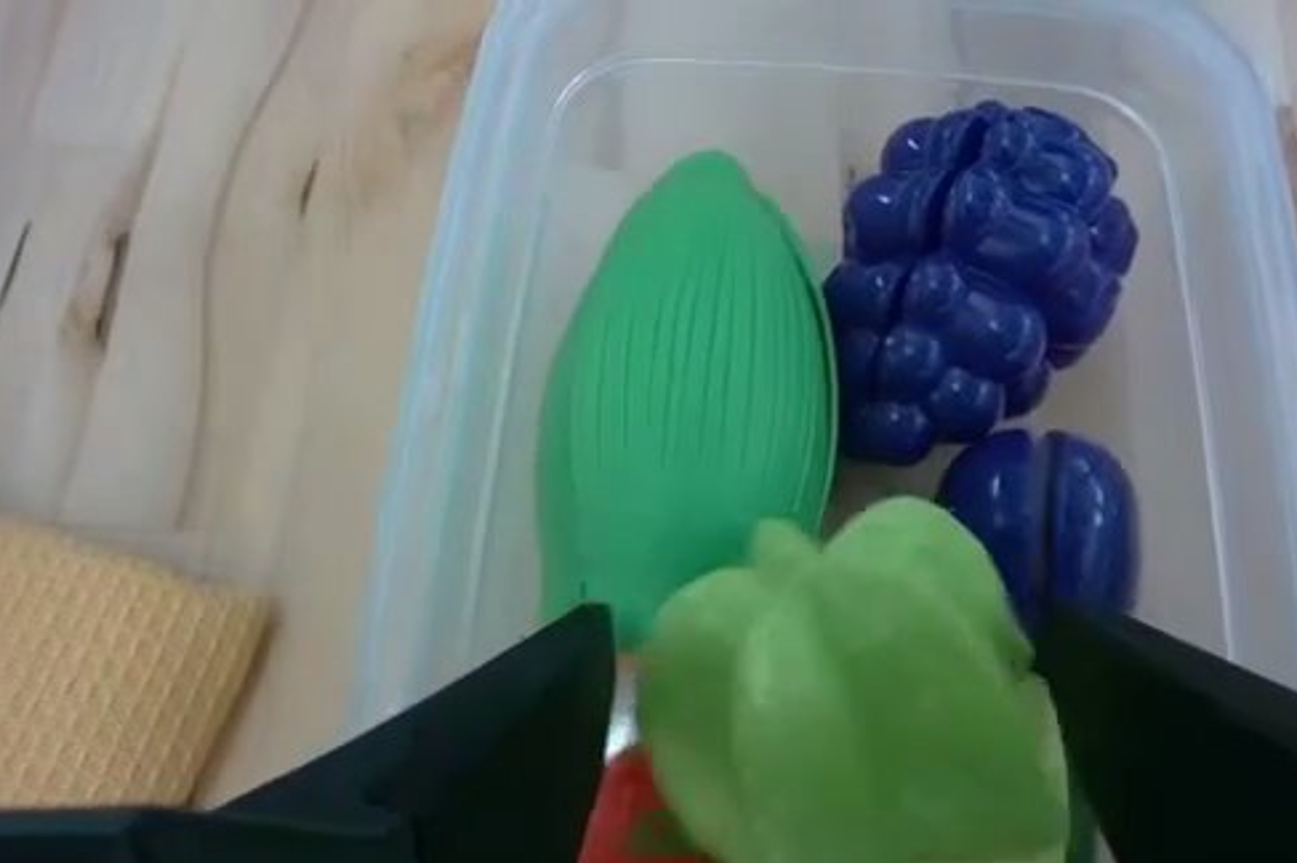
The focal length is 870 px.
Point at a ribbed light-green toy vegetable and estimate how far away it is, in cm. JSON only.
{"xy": [853, 741], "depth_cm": 9.4}
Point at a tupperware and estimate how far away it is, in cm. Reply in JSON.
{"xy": [621, 83], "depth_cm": 19.5}
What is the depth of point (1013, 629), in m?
0.103
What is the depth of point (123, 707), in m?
0.137
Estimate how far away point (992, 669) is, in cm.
9.7
